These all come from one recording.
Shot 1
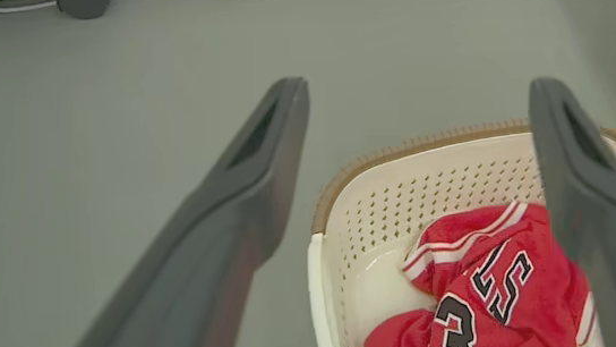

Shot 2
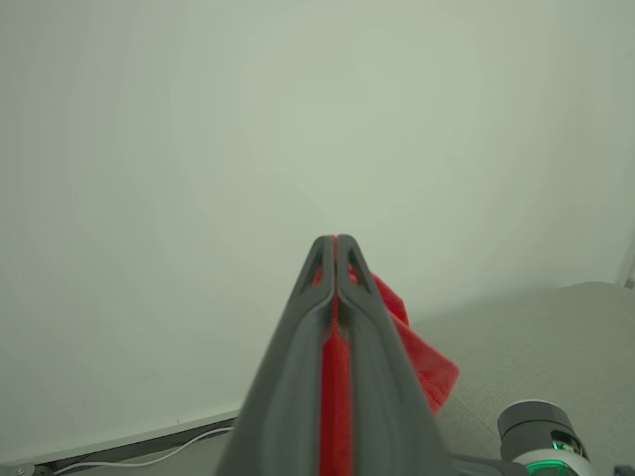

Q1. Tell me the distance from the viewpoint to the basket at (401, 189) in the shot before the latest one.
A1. About 0.431 m.

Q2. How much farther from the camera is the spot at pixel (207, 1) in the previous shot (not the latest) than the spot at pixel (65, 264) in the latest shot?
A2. 0.133 m.

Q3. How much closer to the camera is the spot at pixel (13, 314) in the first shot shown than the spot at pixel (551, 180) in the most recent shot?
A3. 0.494 m.

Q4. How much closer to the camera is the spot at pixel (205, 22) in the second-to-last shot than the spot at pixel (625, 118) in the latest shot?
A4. 0.421 m.

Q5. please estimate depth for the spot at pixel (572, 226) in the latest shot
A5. About 1.138 m.

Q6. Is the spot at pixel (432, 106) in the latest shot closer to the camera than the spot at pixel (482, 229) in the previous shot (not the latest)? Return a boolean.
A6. False

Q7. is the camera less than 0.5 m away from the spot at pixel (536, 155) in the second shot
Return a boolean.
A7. False

